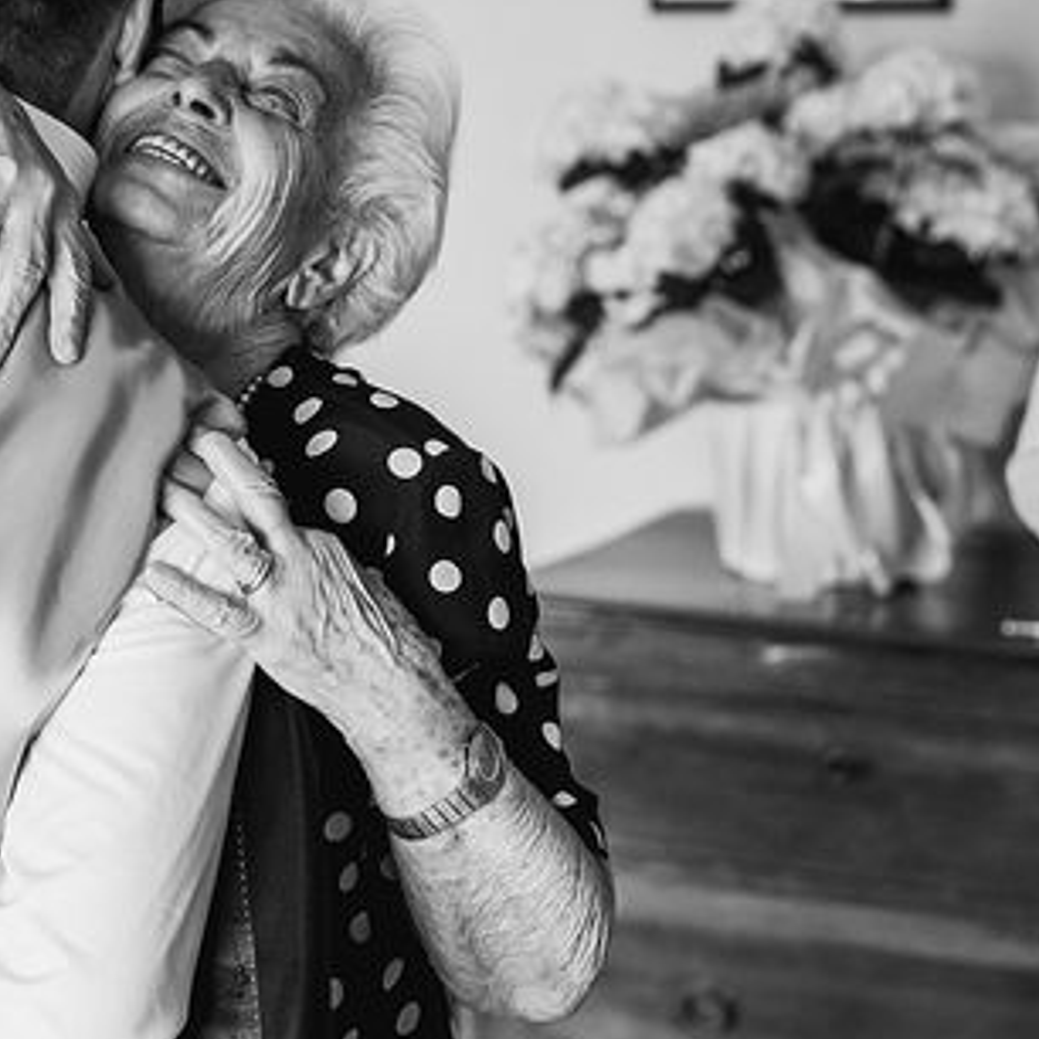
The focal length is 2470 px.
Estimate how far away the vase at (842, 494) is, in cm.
313.1
